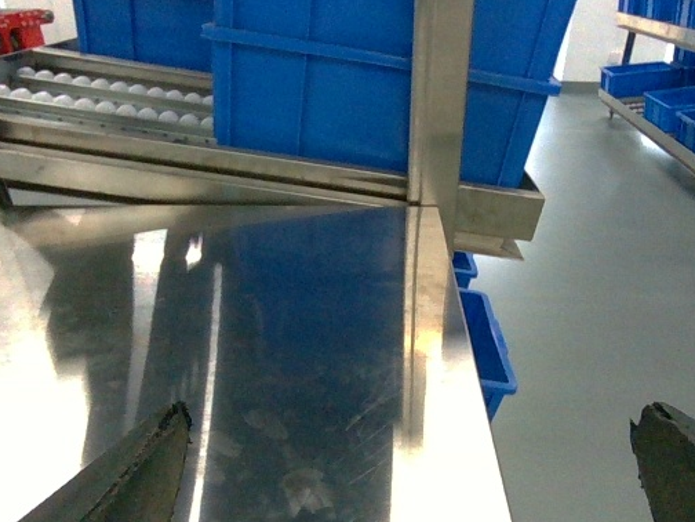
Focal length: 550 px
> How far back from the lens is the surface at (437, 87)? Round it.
approx. 26 inches
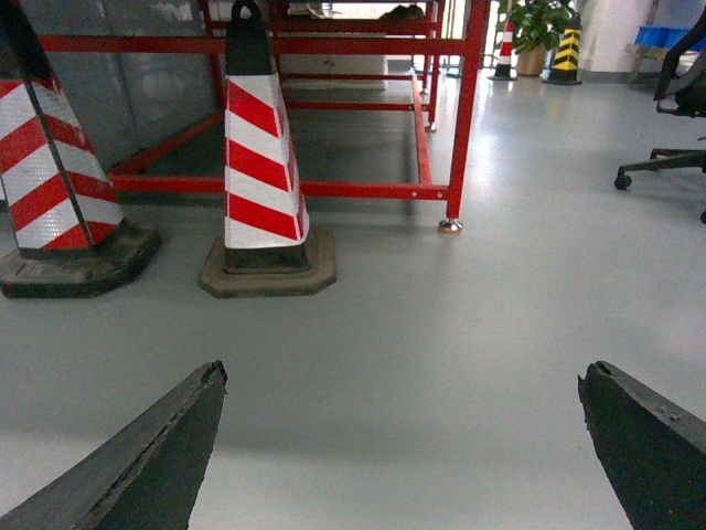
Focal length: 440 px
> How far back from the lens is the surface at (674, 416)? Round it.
approx. 3 inches
